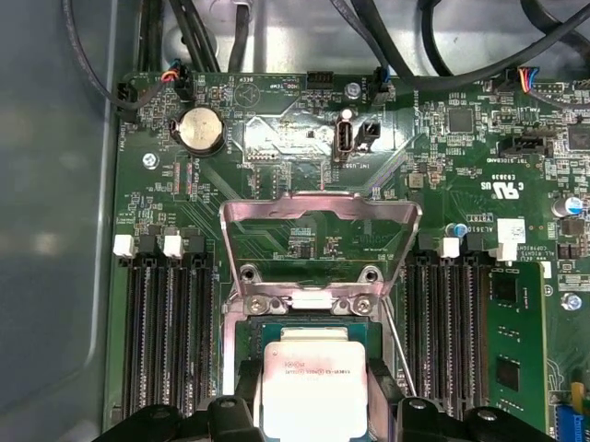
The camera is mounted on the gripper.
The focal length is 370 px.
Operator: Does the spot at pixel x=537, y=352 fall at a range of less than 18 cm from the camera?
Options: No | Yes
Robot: Yes
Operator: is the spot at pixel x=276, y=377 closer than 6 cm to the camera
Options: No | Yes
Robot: No
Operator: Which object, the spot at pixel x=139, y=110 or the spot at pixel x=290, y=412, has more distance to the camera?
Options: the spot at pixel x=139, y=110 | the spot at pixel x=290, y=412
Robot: the spot at pixel x=139, y=110
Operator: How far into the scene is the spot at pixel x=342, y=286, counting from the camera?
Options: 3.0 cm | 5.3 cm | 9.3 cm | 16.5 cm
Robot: 16.5 cm
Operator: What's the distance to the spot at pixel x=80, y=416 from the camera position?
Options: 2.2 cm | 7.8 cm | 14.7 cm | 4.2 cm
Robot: 14.7 cm
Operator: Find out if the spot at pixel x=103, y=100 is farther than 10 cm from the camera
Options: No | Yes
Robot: Yes
